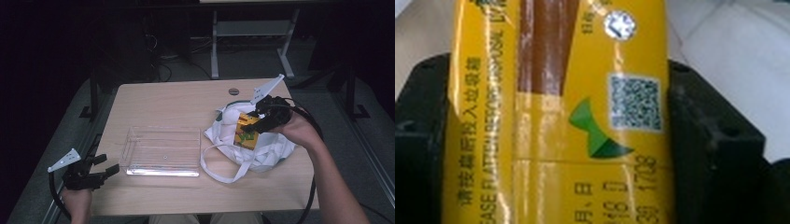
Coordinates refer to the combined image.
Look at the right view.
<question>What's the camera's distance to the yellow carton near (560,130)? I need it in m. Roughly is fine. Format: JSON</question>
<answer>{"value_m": 0.08}</answer>
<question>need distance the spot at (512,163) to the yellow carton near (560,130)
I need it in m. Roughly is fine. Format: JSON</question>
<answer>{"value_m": 0.01}</answer>
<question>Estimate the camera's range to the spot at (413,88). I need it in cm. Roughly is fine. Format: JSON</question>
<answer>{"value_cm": 8}</answer>
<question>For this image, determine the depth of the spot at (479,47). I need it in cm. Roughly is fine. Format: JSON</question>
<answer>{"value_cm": 8}</answer>
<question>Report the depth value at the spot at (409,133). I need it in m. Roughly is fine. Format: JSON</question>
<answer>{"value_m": 0.06}</answer>
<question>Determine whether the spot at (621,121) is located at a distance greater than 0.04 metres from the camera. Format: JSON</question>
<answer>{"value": true}</answer>
